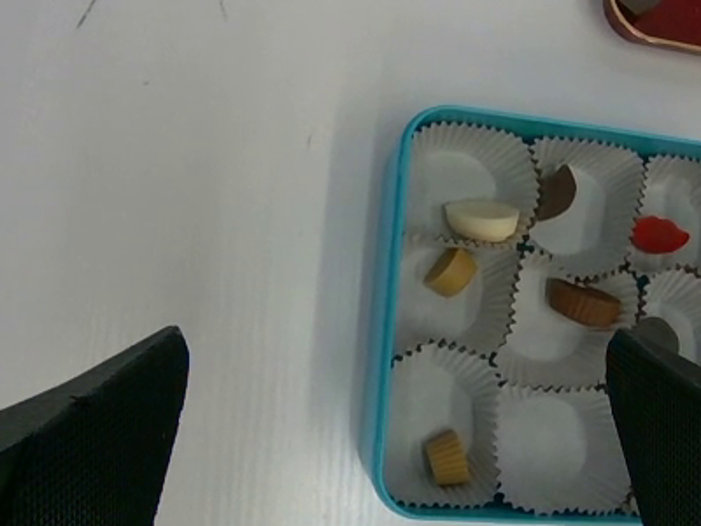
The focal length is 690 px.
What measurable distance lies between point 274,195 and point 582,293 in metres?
0.162

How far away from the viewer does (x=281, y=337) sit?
34.5 cm

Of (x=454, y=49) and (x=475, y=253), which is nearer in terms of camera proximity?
(x=475, y=253)

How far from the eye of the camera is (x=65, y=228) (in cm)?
34.1

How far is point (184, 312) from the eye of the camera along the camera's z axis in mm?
342

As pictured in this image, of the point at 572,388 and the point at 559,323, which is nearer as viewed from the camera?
the point at 572,388

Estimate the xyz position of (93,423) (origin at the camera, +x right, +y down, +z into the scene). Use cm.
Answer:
(-3.9, 2.4, 10.8)

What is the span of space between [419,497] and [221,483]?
9.5cm

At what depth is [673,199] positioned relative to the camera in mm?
366

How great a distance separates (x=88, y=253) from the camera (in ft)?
1.118

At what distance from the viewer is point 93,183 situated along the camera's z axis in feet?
1.128

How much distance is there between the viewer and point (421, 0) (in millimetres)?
366

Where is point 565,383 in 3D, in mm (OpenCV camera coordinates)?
(106, 59, 331)

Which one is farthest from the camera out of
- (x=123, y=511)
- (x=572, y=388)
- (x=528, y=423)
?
(x=528, y=423)

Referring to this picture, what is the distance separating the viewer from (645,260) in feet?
1.169

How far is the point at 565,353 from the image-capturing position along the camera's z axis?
0.353 m

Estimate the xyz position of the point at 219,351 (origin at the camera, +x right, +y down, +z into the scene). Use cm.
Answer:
(-6.3, 4.3, 34.2)

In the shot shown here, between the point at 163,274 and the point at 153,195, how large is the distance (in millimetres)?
39

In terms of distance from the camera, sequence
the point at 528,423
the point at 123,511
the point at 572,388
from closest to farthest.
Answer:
1. the point at 123,511
2. the point at 572,388
3. the point at 528,423

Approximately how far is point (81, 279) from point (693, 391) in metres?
0.298

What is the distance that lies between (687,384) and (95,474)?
0.309ft

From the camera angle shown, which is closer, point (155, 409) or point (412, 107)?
point (155, 409)

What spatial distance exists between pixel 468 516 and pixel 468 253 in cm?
12.5
